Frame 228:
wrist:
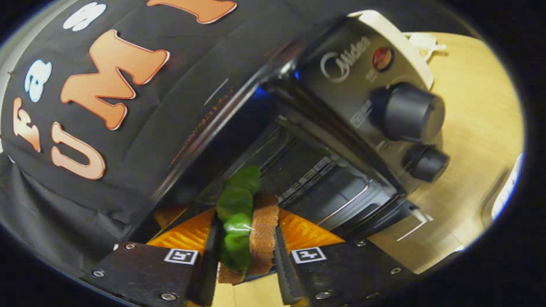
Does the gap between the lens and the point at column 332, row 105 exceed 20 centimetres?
nope
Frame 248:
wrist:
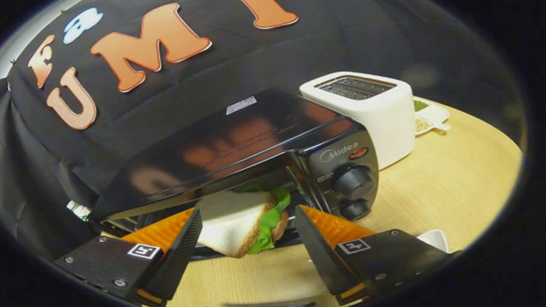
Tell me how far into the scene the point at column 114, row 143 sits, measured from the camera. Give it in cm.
57.5
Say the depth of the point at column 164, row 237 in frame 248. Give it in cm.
9.1
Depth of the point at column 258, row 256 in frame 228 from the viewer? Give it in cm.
9.3
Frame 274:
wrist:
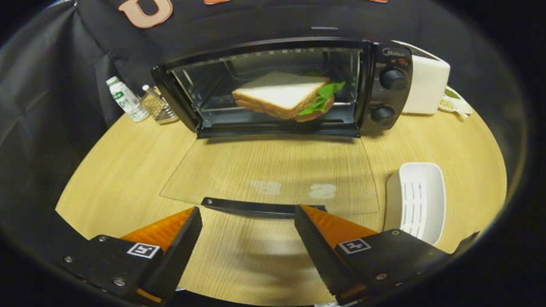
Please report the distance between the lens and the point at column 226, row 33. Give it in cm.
58.7
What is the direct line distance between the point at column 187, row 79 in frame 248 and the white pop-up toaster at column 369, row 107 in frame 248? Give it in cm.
54.5
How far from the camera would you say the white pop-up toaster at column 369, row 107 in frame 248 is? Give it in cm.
21.2
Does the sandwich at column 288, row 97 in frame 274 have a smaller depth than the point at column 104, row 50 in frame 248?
yep
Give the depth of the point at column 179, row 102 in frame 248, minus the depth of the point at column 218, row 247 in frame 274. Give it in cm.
34.4
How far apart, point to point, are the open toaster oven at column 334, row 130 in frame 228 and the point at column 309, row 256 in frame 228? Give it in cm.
7.2
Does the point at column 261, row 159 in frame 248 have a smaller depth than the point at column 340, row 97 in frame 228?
nope
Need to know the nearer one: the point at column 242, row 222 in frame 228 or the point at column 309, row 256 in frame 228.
point at column 309, row 256 in frame 228
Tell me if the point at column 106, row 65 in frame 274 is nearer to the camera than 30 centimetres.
nope
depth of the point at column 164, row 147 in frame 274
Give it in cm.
39.3
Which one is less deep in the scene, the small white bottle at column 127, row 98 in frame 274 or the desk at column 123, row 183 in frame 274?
desk
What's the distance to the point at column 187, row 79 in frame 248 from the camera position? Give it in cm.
52.7
